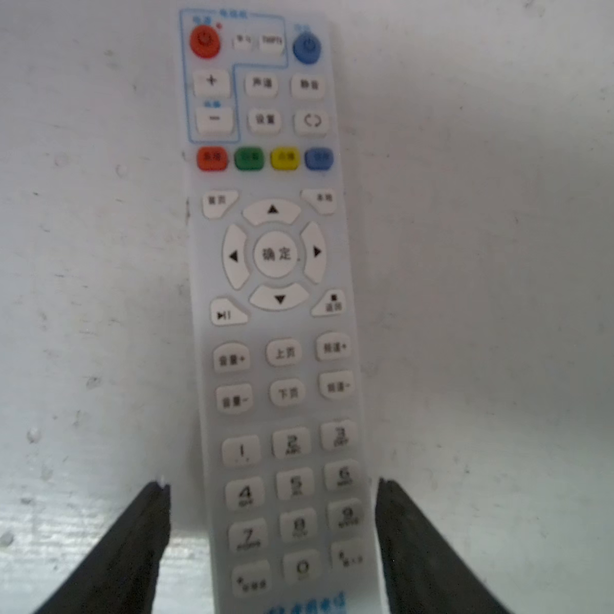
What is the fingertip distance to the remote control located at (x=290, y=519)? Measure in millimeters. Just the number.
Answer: 11
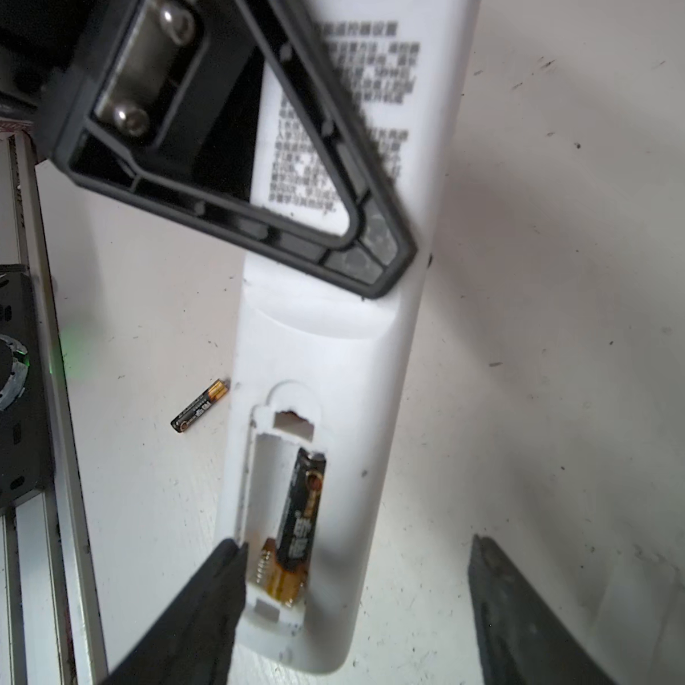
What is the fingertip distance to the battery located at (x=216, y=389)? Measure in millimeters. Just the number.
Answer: 203
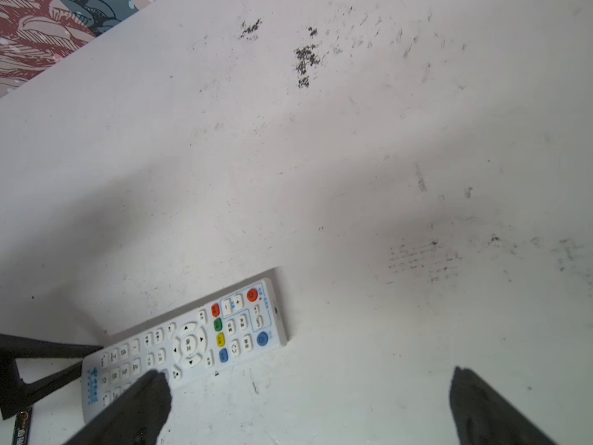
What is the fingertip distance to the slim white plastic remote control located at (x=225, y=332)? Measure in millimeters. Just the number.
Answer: 152
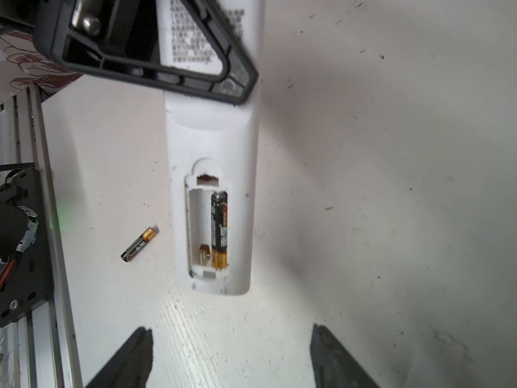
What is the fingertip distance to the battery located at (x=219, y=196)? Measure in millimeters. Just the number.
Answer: 63
